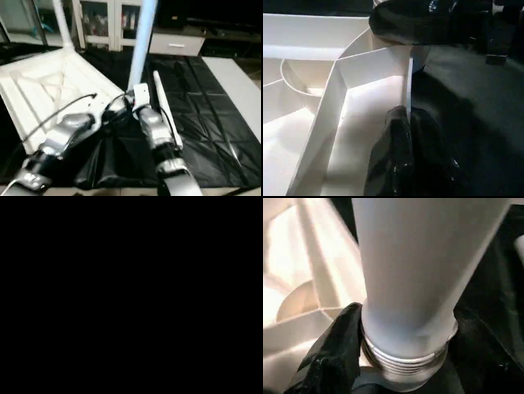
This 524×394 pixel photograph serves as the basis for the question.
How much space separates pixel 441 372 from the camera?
0.460 ft

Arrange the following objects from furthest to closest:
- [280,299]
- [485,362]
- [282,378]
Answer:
1. [280,299]
2. [282,378]
3. [485,362]

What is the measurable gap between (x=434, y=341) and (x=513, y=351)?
127 millimetres

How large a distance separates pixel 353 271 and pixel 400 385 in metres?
0.150

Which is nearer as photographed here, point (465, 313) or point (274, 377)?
point (465, 313)

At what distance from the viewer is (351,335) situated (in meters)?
0.070

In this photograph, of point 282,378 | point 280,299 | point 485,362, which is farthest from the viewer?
point 280,299

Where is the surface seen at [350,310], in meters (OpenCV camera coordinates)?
(-0.023, 0.007, 0.084)

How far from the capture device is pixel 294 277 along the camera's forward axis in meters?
0.216

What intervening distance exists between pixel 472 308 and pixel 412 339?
0.465 feet

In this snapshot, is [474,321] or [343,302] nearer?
[474,321]

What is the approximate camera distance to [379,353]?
0.078m

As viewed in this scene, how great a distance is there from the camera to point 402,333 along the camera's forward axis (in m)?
0.068

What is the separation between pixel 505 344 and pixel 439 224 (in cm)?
16.5

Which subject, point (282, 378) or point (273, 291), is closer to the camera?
point (282, 378)

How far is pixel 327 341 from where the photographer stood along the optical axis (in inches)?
2.57

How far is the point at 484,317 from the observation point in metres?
0.176

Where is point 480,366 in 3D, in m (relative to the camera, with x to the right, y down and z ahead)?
(0.036, 0.028, 0.064)

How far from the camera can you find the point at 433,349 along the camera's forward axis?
7.3cm

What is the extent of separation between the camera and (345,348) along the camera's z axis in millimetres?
64

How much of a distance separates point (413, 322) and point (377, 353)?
0.093ft

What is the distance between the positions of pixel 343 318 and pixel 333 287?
120 millimetres

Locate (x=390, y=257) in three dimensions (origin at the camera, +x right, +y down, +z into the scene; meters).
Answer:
(-0.001, -0.012, 0.048)
